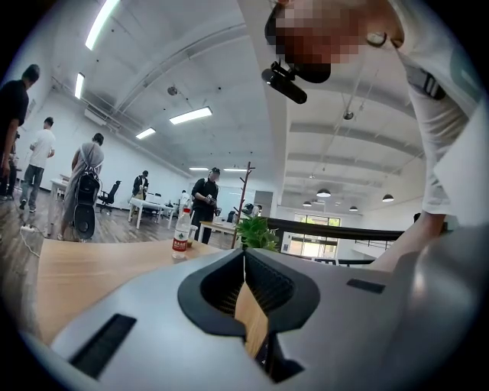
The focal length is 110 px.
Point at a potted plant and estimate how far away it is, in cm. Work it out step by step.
Position in the image: (254, 230)
Opposite edges: (237, 229), (275, 235)
Size in pixels = √((275 − 237)² + (235 − 229)²) = 38 px
True size ≈ 18.6 cm
Distance from the camera = focal length × true size ÷ size in pixels = 110 × 18.6 ÷ 38 = 53.8 cm
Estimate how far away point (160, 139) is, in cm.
450.5
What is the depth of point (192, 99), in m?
2.516
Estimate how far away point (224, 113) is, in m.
3.006
